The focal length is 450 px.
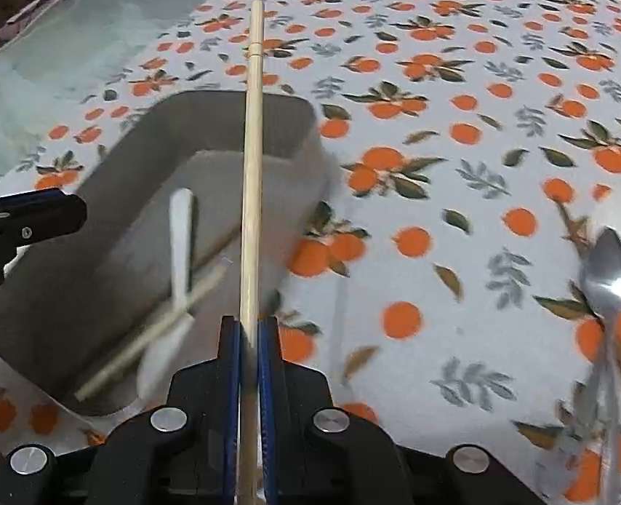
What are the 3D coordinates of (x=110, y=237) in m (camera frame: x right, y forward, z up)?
(-0.129, 0.271, 0.009)

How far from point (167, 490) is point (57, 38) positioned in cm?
78.8

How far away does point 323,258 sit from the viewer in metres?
0.25

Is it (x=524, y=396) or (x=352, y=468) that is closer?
(x=352, y=468)

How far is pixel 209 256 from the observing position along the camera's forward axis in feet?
0.84

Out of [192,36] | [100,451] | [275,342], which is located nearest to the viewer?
[100,451]

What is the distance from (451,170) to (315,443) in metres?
0.23

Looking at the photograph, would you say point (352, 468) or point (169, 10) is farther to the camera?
point (169, 10)

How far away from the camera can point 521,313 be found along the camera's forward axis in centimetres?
20.8

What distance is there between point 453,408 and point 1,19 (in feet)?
6.46

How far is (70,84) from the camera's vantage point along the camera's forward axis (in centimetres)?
47.4

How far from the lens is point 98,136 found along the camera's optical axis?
0.37 metres

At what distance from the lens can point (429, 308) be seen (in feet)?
0.72

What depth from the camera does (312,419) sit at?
0.08 meters

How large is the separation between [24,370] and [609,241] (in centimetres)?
31.9

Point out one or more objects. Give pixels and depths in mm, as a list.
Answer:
- gray tray [76, 268]: 249 mm
- chopstick [252, 197]: 132 mm

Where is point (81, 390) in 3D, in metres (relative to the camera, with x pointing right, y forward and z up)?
(-0.122, 0.214, -0.078)

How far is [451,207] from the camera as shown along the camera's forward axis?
257mm
